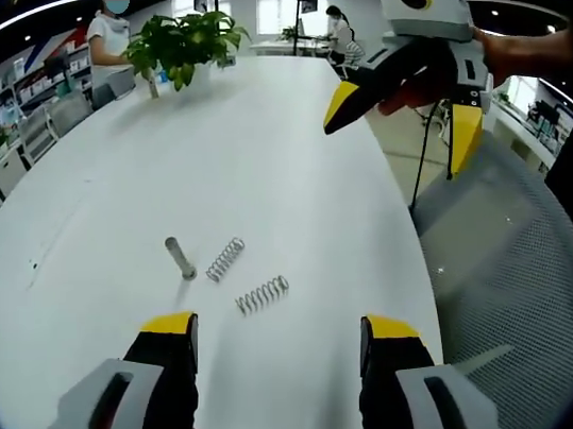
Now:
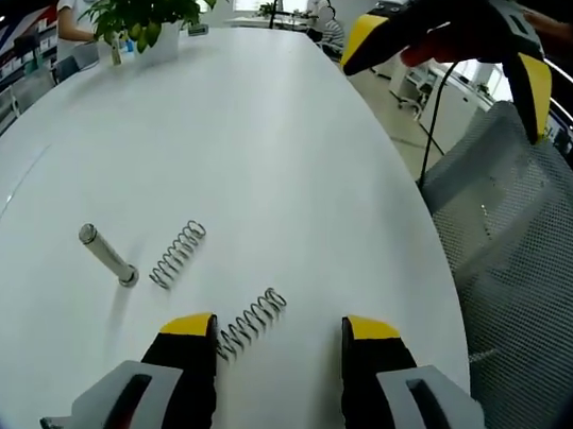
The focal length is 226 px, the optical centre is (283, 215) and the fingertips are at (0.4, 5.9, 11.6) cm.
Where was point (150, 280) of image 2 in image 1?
[205, 276]
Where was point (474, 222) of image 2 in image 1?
[466, 235]
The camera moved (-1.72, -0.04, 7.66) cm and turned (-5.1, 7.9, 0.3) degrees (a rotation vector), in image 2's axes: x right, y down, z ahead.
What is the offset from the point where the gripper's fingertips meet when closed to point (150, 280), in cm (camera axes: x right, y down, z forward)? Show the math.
Match in image 1: (205, 276)
Lens distortion: too large to triangulate
Depth ≈ 13.0 cm
Right of the camera ≈ -9.1 cm
Down from the camera ≈ 4.5 cm
From the fingertips = (right, down, depth) − fingertips = (-9.1, 4.5, 13.0) − (0.4, 5.9, 11.6) = (-9.5, -1.4, 1.4) cm
Would closing now pinch that exact spot? no
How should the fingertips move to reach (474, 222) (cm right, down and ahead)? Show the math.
Match in image 1: (466, 235)
Lens distortion: too large to triangulate
Depth ≈ 18.3 cm
Right of the camera ≈ 21.2 cm
Down from the camera ≈ 0.8 cm
From the fingertips = (right, down, depth) − fingertips = (21.2, 0.8, 18.3) − (0.4, 5.9, 11.6) = (20.8, -5.1, 6.7) cm
Would closing now pinch that exact spot? no
